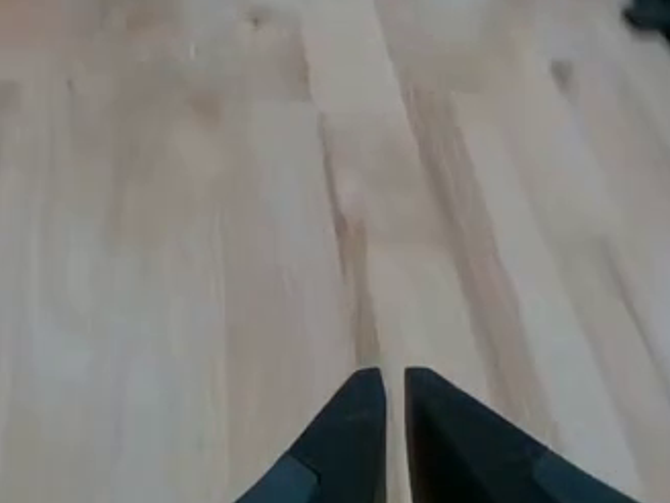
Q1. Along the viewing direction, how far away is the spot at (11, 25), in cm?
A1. The camera sees the spot at (11, 25) at a depth of 34.2 centimetres.

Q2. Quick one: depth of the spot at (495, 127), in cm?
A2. In camera coordinates, the spot at (495, 127) has a depth of 34.2 centimetres.

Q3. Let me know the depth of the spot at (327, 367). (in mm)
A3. The camera is separated from the spot at (327, 367) by 238 millimetres.

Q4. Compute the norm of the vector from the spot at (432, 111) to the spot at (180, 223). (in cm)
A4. The actual distance between the spot at (432, 111) and the spot at (180, 223) is close to 14.6 centimetres.

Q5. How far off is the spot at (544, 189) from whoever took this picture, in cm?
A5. From the lens, the spot at (544, 189) is about 31.6 centimetres away.

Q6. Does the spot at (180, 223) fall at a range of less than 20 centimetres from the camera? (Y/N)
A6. N

